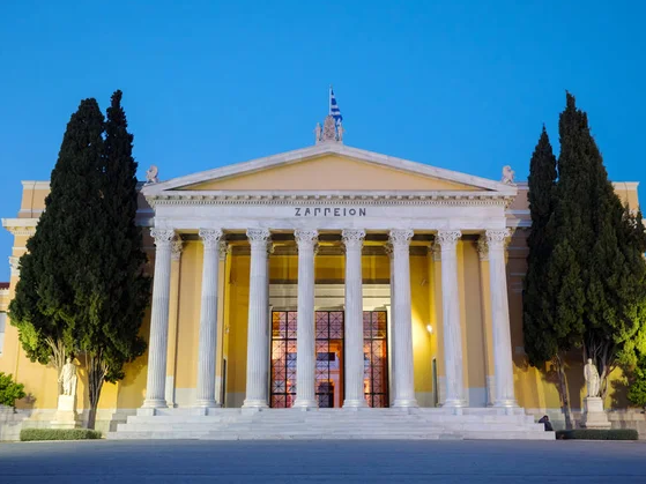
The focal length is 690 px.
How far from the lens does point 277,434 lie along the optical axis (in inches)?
1032

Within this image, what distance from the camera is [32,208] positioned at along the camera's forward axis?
3601 cm

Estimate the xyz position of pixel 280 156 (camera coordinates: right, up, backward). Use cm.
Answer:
(-195, 391, -3167)

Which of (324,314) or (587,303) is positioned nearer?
(587,303)

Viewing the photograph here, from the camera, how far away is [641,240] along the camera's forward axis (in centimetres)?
3099

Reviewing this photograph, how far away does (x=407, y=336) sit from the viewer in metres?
30.2

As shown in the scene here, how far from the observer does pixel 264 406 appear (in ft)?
95.8

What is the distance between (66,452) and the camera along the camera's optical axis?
17762 mm

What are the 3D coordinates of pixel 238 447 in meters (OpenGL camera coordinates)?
(-2.41, -5.88, -19.77)

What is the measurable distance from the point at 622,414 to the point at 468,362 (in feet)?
25.1

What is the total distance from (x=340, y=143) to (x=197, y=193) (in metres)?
6.99

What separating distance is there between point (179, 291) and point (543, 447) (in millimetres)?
18990

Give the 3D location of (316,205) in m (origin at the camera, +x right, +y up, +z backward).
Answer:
(-0.31, 1.68, -31.47)

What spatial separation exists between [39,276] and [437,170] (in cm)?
1810

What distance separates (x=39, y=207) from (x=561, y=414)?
28.0m

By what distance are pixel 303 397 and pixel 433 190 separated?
35.8 ft

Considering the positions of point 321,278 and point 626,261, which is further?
point 321,278

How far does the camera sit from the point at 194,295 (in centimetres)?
3336

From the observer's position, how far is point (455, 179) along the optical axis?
31.7 metres

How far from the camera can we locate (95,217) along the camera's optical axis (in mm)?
30674

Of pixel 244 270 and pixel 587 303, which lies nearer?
pixel 587 303
